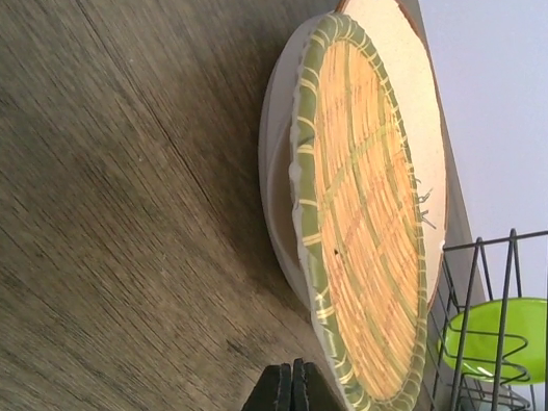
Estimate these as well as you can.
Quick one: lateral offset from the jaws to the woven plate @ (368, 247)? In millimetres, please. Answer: 40 to the right
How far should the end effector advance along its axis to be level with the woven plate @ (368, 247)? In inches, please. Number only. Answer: 4.6
